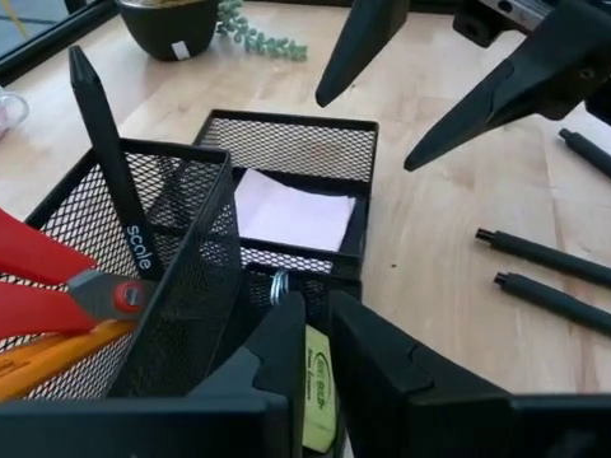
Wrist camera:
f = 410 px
**In the wrist camera image, does the gripper need to move up or down to point straight at the black pen near (x=111, y=167)? Reply in plain English.**
That's a move up.

**Shift needed to aim at the orange pencil near (x=4, y=374), excluding any forward motion? Reply in plain English.**
Shift 69 mm left and 4 mm down.

**Please report the left/right offset of the black pen near (x=111, y=167) from the gripper. Reply in plain English.**
Looks like 67 mm left.

